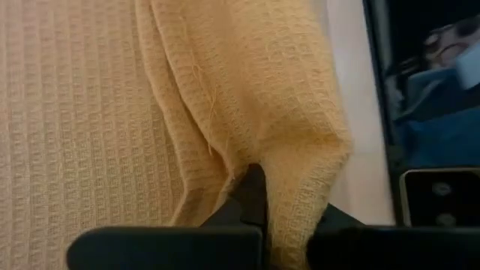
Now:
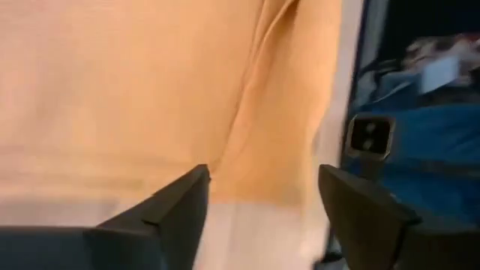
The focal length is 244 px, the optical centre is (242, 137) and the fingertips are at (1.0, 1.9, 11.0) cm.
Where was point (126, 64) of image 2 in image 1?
out of view
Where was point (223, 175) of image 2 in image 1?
out of view
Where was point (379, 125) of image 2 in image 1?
[456, 185]
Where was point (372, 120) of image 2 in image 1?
[439, 174]
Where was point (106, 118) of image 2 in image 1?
out of view
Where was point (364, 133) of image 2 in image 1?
[431, 195]
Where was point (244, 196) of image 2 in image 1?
out of view
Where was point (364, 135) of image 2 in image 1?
[432, 198]
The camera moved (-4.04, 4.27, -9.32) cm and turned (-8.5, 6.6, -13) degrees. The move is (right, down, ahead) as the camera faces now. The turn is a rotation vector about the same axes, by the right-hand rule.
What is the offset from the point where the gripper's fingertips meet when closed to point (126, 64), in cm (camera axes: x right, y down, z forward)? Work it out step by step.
Match in image 1: out of view, so can't triangulate
Depth ≈ 14.0 cm
Right of the camera = (x − centre x) × depth / focal length = (126 − 242) × 14.0 / 244 = -6.7 cm
Down from the camera = (y − centre y) × depth / focal length = (64 − 137) × 14.0 / 244 = -4.2 cm
Offset = (right, down, depth) − fingertips = (-6.7, -4.2, 14.0) − (1.0, 1.9, 11.0) = (-7.7, -6.1, 3.0) cm
If I closed now, would that point be between the fingertips? no
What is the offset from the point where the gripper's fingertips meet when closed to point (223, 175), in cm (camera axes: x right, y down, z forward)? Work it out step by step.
Match in image 1: out of view, so can't triangulate
Depth ≈ 18.6 cm
Right of the camera = (x − centre x) × depth / focal length = (223 − 242) × 18.6 / 244 = -1.4 cm
Down from the camera = (y − centre y) × depth / focal length = (175 − 137) × 18.6 / 244 = 2.9 cm
Offset = (right, down, depth) − fingertips = (-1.4, 2.9, 18.6) − (1.0, 1.9, 11.0) = (-2.4, 1.0, 7.6) cm
If I closed now, would that point be between the fingertips? no
